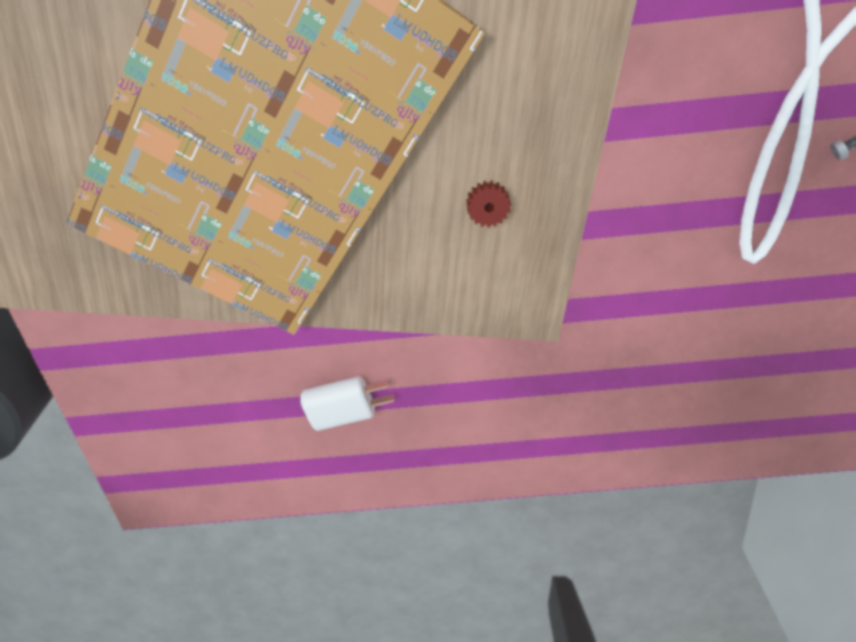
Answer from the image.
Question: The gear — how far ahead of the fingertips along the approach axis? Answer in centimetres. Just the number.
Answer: 28.6

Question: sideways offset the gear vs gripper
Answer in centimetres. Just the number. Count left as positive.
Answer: -6.8

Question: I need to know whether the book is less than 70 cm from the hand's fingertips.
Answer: Yes

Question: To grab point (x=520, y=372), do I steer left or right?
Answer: right

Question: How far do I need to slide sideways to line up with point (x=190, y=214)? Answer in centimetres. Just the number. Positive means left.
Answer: 10.1

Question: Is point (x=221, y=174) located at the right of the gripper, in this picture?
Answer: No

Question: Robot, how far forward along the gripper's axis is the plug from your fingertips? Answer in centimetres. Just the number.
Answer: 28.4

